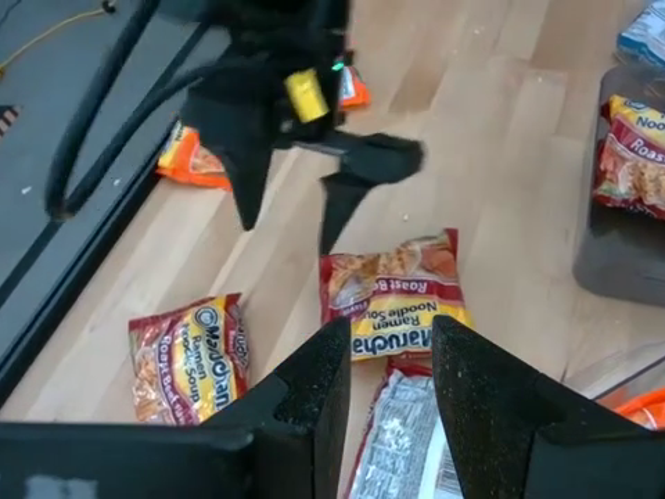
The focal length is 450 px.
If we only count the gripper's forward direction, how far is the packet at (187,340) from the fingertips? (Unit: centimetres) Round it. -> 24
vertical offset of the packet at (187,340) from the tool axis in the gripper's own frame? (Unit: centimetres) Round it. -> down 14
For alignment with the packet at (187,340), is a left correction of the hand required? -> Yep.
